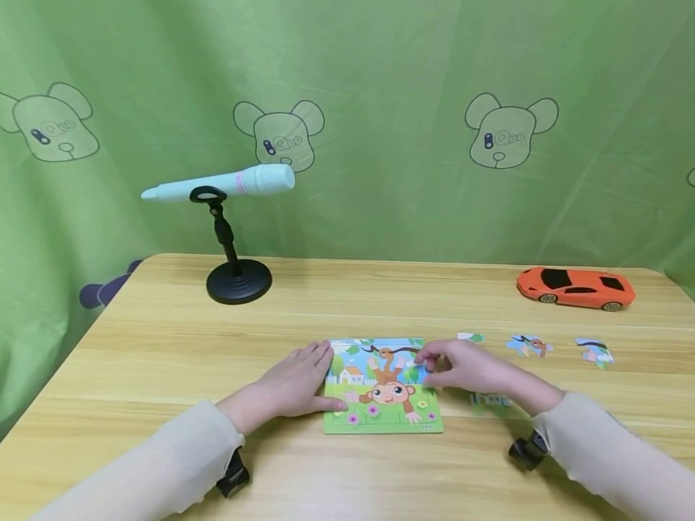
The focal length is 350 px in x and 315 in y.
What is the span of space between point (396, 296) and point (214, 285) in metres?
0.319

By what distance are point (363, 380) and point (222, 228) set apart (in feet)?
1.076

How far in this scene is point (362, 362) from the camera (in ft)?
1.663

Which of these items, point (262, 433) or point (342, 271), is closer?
point (262, 433)

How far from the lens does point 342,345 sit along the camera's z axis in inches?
20.80

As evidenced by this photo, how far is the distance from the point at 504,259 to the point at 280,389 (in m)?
0.515

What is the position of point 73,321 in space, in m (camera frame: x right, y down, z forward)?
(-0.469, 0.116, 0.598)

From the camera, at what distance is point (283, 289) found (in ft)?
2.042

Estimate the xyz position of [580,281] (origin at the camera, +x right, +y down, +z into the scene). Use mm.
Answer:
(389, 39, 585)

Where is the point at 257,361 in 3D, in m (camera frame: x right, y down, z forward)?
(-0.130, 0.163, 0.508)

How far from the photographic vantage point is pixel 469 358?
1.338 feet

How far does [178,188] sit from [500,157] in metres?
0.469

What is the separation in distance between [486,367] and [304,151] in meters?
0.399

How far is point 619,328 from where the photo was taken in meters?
0.562

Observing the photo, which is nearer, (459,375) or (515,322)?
(459,375)

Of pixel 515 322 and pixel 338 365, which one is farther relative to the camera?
pixel 515 322

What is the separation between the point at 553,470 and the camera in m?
0.395

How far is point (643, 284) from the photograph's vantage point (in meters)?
0.625

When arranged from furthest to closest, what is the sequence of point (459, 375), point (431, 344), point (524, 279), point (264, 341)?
point (524, 279) > point (264, 341) > point (431, 344) > point (459, 375)

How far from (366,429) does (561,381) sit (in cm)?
28.2

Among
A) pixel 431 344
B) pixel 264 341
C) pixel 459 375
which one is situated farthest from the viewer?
pixel 264 341

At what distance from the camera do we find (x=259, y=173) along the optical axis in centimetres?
45.0

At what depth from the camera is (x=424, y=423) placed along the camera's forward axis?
17.24 inches
